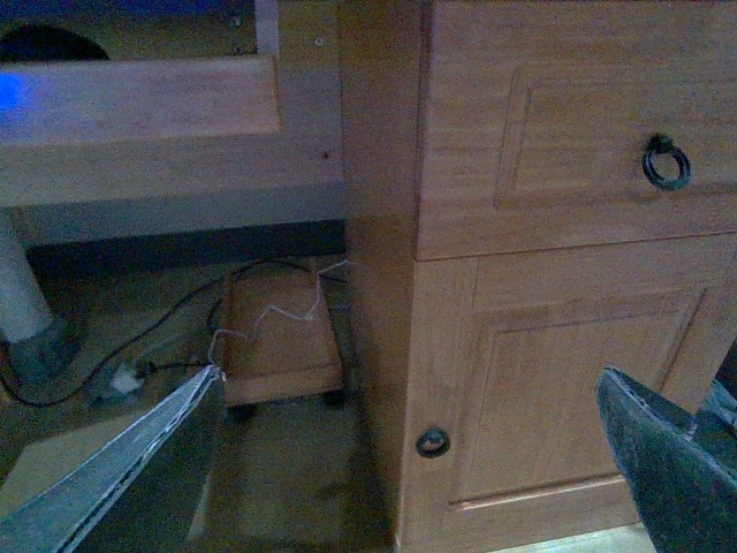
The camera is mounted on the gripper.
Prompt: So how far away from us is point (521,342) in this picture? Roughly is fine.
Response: 47 cm

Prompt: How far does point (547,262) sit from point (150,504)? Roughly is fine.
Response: 41 cm

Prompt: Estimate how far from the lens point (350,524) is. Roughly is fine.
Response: 72 cm

